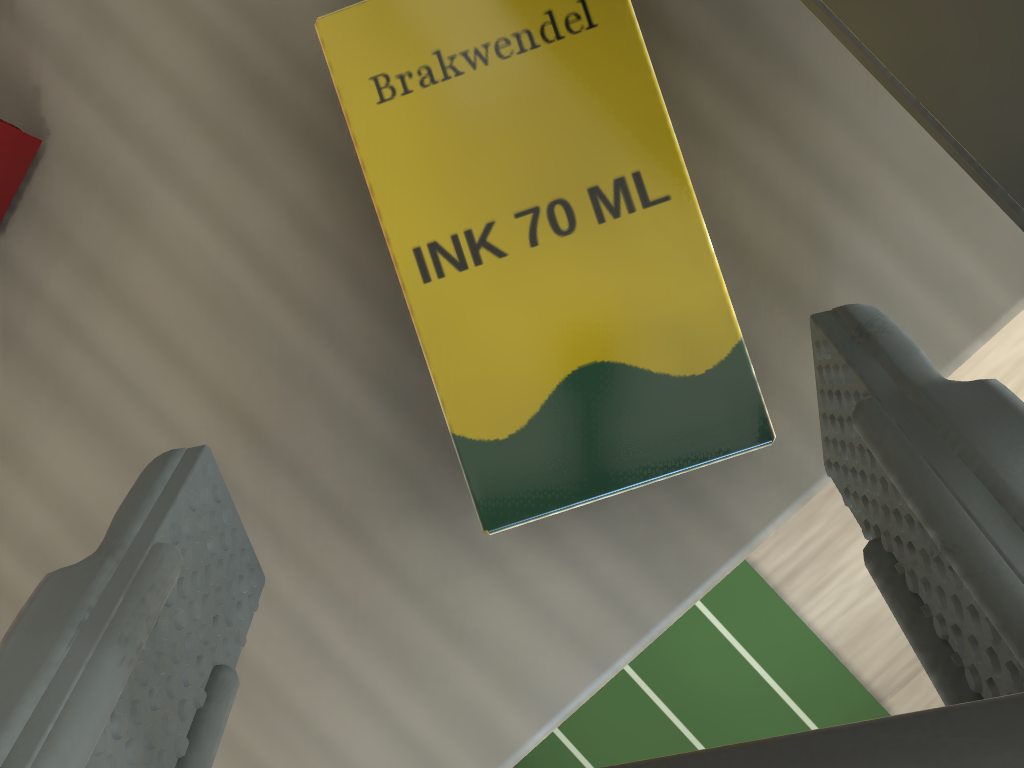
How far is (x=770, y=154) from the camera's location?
18.0 centimetres

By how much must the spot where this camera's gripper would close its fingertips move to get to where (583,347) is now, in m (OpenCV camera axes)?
(0.010, -0.017, 0.000)

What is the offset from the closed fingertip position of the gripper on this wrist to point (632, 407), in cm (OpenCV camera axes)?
(1.8, -0.8, 0.0)

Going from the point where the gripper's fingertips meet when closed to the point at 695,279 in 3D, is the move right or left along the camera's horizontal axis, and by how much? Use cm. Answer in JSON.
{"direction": "right", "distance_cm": 2.8}

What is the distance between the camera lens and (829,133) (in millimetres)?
179

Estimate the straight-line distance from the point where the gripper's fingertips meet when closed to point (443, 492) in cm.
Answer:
3.7

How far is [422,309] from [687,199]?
4.6cm

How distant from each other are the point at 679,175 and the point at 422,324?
0.048 metres

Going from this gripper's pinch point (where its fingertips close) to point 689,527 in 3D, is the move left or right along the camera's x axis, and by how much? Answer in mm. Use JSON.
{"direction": "right", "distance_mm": 33}

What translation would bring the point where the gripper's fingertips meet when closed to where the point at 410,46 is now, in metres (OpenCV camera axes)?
(-0.018, -0.066, 0.001)

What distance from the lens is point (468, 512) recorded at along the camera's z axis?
0.186m

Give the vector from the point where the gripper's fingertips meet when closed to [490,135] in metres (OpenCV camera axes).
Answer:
(-0.005, -0.052, 0.001)

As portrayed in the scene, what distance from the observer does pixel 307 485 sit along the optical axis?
0.188 m

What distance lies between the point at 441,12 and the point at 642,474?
0.268ft

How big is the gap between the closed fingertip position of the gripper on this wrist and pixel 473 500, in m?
0.011

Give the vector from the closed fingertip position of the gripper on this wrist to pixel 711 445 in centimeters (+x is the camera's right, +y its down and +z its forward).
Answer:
(3.1, -0.2, -0.1)

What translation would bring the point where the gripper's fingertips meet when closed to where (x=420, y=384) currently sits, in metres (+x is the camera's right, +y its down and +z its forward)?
(-0.019, -0.011, 0.033)

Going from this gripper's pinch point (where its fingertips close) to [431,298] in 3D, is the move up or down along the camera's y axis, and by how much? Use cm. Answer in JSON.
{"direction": "up", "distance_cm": 2.5}

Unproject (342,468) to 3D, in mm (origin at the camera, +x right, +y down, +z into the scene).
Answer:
(-34, 17, 188)

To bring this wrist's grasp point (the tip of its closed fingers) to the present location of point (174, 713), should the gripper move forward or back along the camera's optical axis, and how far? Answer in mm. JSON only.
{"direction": "back", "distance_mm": 30}
